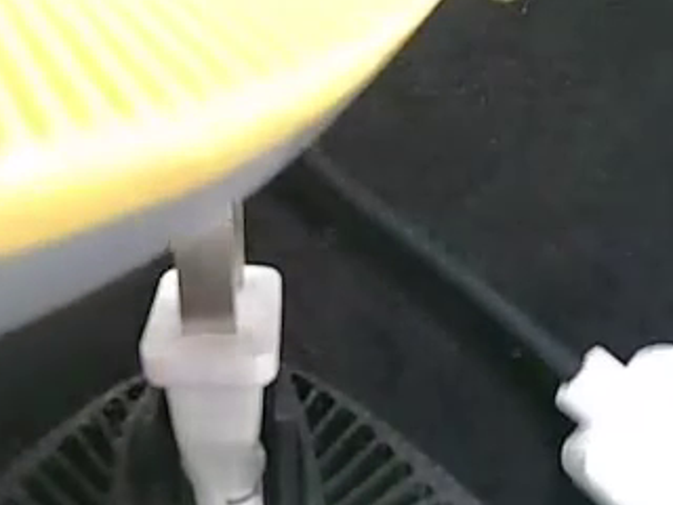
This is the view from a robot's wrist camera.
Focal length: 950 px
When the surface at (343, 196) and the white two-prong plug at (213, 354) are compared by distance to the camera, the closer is the white two-prong plug at (213, 354).
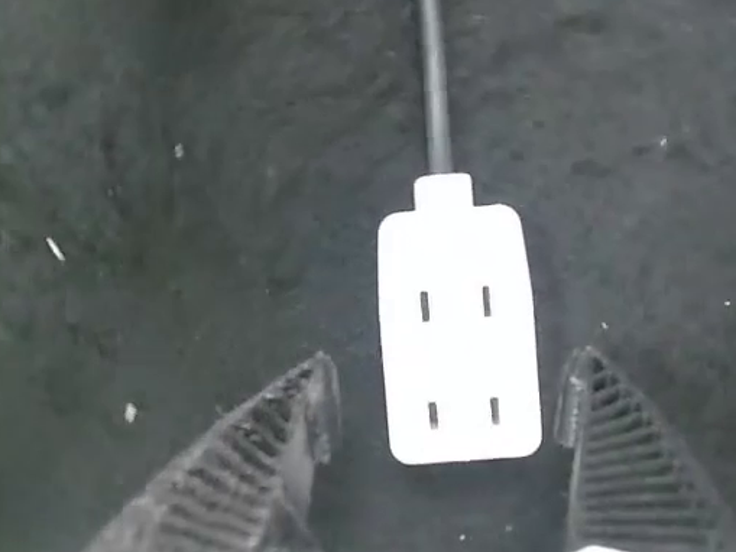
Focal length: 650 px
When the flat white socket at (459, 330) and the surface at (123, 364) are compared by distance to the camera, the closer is the flat white socket at (459, 330).
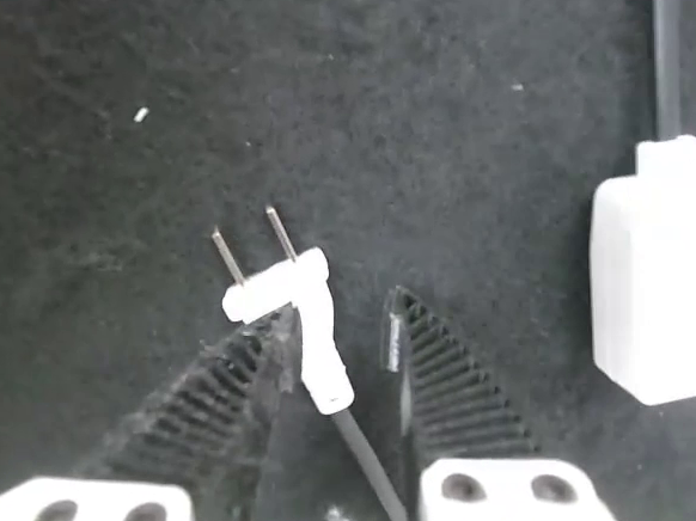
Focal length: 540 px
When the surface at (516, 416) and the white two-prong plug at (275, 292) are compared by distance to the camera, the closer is the surface at (516, 416).
